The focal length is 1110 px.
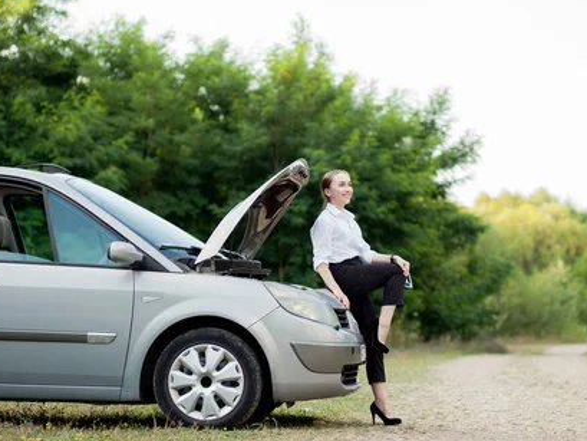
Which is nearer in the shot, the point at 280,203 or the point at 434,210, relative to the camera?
the point at 280,203

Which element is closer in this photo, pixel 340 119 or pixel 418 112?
pixel 340 119

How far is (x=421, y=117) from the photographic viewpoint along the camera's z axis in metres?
42.9

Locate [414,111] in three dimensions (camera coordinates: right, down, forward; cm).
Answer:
(446, -404, 4104)

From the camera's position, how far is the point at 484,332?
47307mm

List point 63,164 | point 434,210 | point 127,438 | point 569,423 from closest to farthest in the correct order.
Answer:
point 127,438, point 569,423, point 63,164, point 434,210

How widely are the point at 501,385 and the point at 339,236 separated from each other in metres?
7.02

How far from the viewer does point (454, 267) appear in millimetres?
45856

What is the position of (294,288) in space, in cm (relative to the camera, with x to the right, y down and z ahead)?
(1, 53, 871)

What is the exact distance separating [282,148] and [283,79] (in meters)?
2.57

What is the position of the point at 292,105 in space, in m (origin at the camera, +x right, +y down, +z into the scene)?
(-0.04, -3.59, 34.82)

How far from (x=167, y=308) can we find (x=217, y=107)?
3008 cm

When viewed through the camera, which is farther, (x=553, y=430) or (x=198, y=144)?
(x=198, y=144)

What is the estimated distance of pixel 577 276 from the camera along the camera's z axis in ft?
257

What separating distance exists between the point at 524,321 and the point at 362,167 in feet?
102

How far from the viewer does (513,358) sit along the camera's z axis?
3198 centimetres

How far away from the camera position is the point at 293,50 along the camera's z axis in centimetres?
3785

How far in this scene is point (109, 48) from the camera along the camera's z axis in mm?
38970

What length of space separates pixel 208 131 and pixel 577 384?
73.5 ft

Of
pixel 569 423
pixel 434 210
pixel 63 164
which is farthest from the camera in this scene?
pixel 434 210

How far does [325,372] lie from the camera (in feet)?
28.1

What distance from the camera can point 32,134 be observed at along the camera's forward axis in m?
33.5

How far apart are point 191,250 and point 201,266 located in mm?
432
